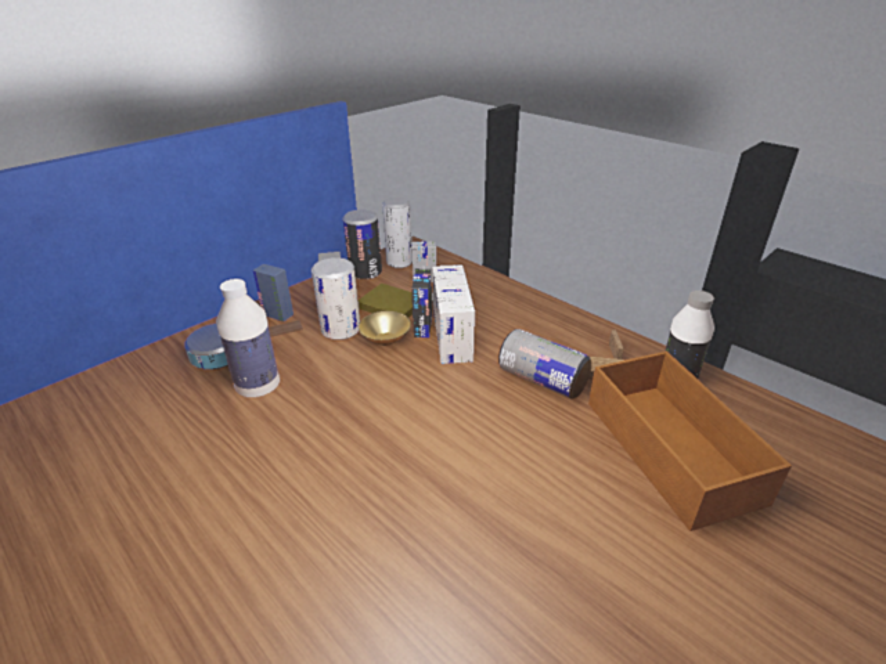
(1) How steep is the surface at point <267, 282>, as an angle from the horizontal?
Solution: Roughly 89°
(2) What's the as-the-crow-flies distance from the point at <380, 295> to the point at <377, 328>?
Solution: Roughly 9.9 cm
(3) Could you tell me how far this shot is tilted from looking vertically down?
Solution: Roughly 56°
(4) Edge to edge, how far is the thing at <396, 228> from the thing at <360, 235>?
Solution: Roughly 1.7 cm
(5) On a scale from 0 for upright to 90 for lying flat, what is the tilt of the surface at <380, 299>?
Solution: Roughly 89°
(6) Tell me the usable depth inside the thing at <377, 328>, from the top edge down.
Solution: Roughly 2.7 cm
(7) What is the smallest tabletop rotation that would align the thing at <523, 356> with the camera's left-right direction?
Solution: Roughly 37°
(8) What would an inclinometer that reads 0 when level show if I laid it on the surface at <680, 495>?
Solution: Roughly 90°
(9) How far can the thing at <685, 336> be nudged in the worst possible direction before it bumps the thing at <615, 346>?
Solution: Roughly 5.7 cm
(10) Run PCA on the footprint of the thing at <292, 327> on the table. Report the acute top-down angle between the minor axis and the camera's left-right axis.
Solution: Roughly 66°
